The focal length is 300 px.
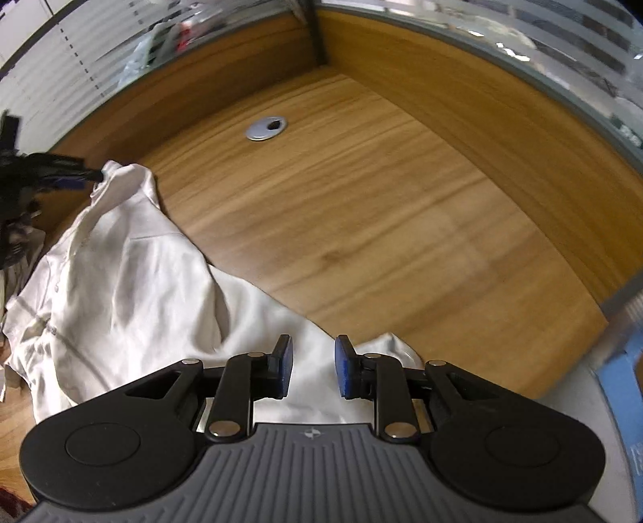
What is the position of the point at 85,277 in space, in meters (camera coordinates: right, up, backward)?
(-0.323, -0.012, -0.335)

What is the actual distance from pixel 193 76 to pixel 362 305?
47.4 cm

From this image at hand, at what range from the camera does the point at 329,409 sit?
0.652ft

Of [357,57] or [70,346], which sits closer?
[70,346]

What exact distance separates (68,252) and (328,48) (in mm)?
577

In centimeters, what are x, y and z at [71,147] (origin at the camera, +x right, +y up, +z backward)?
(-45.9, 23.2, -39.2)

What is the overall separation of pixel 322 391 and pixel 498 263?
0.180 m

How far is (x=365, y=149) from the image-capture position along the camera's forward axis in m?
0.324

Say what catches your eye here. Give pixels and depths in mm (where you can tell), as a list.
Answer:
- grey cable grommet (266, 128)
- wooden counter (361, 208): 283 mm

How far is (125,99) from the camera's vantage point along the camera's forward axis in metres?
0.387

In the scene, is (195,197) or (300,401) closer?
(300,401)

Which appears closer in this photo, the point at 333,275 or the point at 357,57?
the point at 333,275

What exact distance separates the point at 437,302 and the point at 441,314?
11 mm

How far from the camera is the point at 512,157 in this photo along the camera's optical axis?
228mm

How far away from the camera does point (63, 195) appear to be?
448 millimetres

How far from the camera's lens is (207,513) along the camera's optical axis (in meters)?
0.033

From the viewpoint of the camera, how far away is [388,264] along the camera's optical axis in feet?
0.814

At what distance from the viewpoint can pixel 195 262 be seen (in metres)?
0.290
